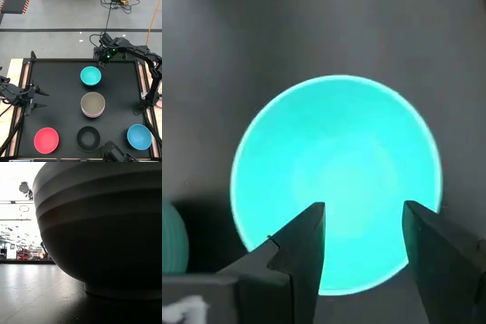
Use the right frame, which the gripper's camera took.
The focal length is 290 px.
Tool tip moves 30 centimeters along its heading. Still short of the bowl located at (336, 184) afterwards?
no
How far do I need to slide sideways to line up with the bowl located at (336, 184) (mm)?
Roughly 11 millimeters to the left for the bowl located at (336, 184).
